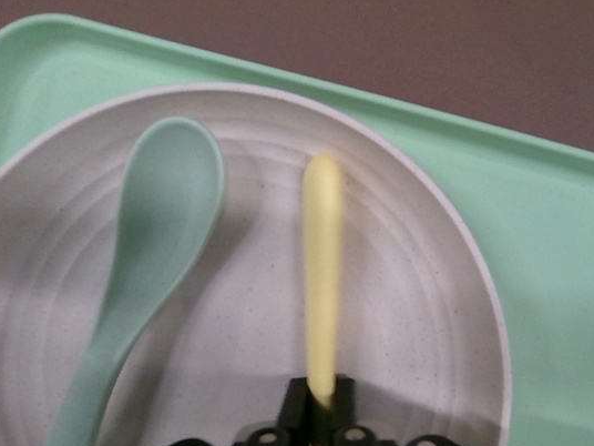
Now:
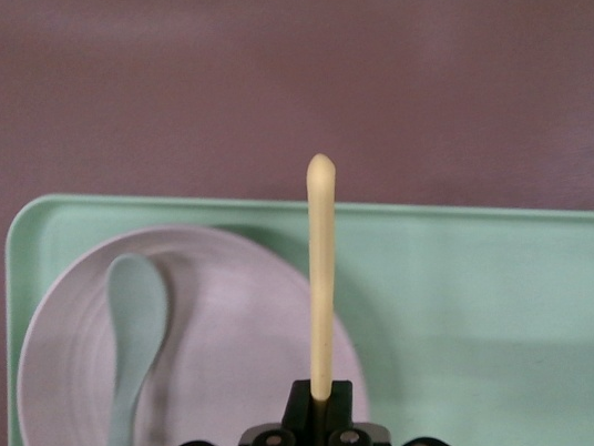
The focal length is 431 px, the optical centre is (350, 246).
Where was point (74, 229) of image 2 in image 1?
[85, 81]
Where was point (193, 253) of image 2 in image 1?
[268, 151]
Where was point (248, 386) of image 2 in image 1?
[300, 364]
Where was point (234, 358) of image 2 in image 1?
[289, 319]
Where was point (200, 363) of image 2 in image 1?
[233, 316]
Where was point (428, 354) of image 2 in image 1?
[568, 363]
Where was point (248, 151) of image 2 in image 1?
[376, 37]
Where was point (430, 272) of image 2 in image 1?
out of view
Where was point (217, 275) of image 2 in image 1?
[294, 192]
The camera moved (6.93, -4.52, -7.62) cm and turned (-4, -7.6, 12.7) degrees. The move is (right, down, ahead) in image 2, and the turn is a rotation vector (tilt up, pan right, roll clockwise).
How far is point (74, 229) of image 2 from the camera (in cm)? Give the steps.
Match in image 1: (85, 81)
Lens distortion: small
With the camera's turn undone = (85, 81) rotated by (4, 7.6, -12.7) degrees = (122, 113)
Disparity in y = 113 - 229 = -116 px
Pixels from centre = 113 - 246 = -133 px
Depth = (focal length * move down - pixels from centre * move ahead) / disparity = (431 * (-4.52) - (-133) * (-7.62)) / (-116) = (-1948.12 - 1013.46) / (-116) = -2961.58 / (-116) = 25.5 cm
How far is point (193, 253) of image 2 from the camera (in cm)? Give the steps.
Match in image 1: (268, 151)
Lens distortion: small
With the camera's turn undone = (268, 151) rotated by (4, 7.6, -12.7) degrees = (303, 135)
Disparity in y = 135 - 253 = -118 px
Pixels from centre = 135 - 246 = -111 px
Depth = (focal length * move down - pixels from centre * move ahead) / disparity = (431 * (-4.52) - (-111) * (-7.62)) / (-118) = (-1948.12 - 845.82) / (-118) = -2793.94 / (-118) = 23.7 cm
